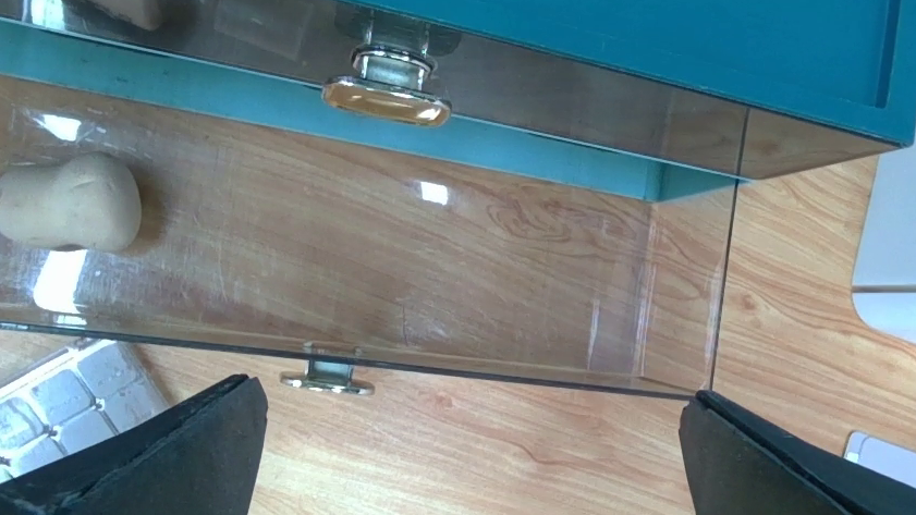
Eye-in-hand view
Along the line the hand is pointing, how far ahead of the fingertips does the pale sponge near (62, 207) lie?
A: 12 centimetres
B: 6 centimetres
A

is the gripper right of the pale sponge near (62, 207)
A: No
B: Yes
B

